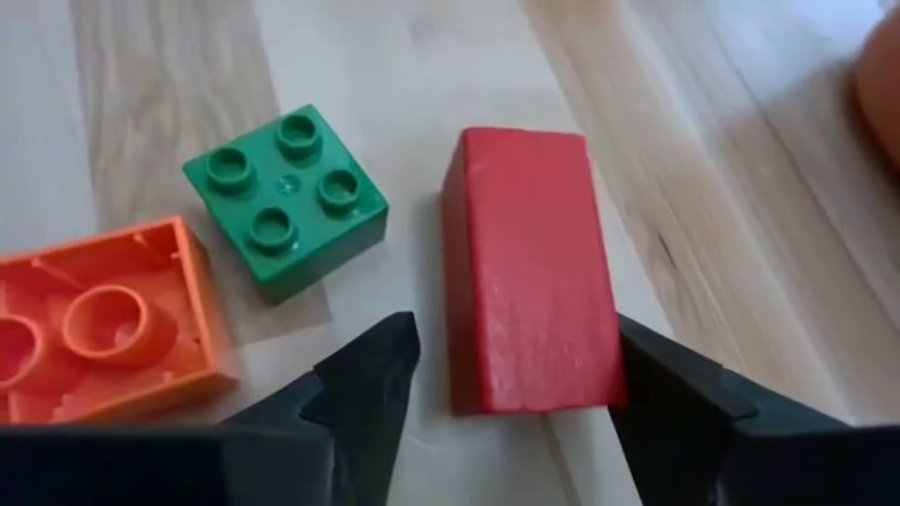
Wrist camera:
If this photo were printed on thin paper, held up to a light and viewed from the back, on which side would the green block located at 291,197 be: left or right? right
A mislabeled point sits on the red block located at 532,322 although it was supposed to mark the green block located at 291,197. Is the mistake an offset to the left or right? right
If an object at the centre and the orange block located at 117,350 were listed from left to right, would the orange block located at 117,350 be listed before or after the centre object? before
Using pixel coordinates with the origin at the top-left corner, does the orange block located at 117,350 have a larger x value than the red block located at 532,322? no
